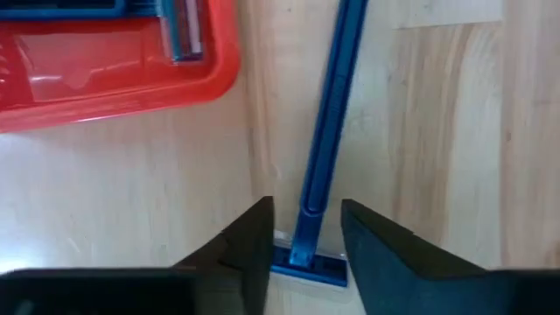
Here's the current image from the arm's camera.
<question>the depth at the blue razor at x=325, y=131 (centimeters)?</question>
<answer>10.6 cm from the camera.</answer>
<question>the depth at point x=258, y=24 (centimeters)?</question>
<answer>11.0 cm from the camera.</answer>
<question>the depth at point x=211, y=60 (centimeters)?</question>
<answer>10.8 cm from the camera.</answer>
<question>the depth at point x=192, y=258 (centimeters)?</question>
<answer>6.2 cm from the camera.</answer>
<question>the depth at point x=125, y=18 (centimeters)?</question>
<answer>11.0 cm from the camera.</answer>
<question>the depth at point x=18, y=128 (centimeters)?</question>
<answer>11.6 cm from the camera.</answer>
